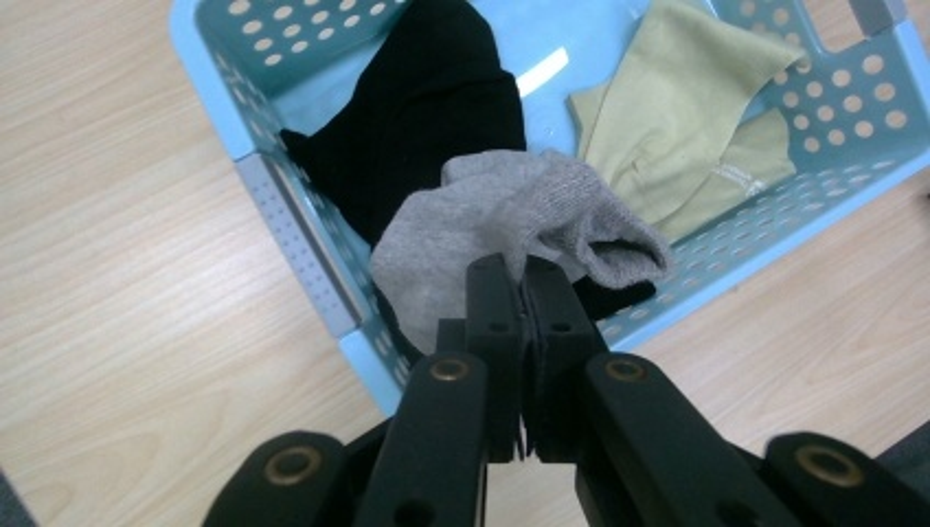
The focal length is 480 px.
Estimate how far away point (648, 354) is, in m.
0.293
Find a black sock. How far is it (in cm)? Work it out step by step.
Position in the image: (424, 121)
Edges: (309, 177), (497, 55)
Size in pixels = √((497 − 309)² + (177 − 55)²) = 224 px
Real size ≈ 12.1 cm
Distance = focal length × real size / size in pixels = 480 × 12.1 / 224 = 25.9 cm
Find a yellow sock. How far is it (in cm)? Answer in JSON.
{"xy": [685, 121], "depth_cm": 28.1}
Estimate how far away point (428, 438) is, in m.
0.058
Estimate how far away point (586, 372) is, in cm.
7.2
